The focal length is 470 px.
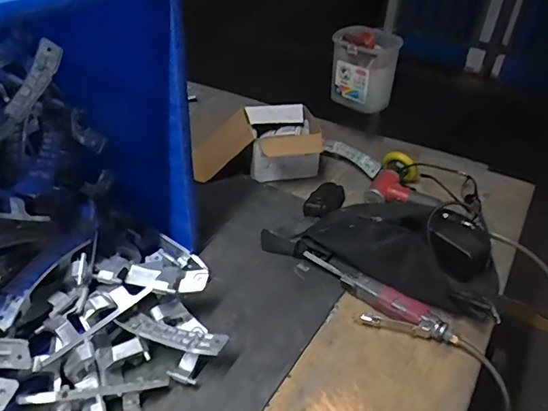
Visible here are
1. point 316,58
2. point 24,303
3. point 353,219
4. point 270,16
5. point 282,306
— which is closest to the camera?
point 24,303

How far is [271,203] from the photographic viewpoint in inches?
35.39

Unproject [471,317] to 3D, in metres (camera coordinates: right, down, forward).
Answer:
(0.267, 0.151, 0.643)

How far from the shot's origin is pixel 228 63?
1.471 m

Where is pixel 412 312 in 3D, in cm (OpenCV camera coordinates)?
(18.2, 14.1, 62.4)

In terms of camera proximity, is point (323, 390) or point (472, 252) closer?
point (323, 390)

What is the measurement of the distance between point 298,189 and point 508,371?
31.25 inches

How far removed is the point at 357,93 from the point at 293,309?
0.522 metres

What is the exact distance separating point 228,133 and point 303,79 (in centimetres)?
36.5

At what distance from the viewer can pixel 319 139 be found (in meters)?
0.913

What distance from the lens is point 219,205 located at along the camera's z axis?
2.844 ft

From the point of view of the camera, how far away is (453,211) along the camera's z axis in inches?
28.92

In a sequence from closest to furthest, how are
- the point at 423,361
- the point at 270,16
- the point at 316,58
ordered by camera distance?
1. the point at 423,361
2. the point at 316,58
3. the point at 270,16

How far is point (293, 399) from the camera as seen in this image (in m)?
0.553

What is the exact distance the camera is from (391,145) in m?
1.108

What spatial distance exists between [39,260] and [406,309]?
18.30 inches

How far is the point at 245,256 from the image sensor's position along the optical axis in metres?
0.763

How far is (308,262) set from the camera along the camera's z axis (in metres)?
0.736

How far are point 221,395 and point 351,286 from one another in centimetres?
23.8

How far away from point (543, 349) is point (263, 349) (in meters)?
0.946

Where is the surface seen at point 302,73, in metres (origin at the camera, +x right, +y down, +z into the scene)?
(0.073, -0.335, 1.208)

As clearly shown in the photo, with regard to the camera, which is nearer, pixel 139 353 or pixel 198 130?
pixel 139 353

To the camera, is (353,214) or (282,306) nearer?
(282,306)
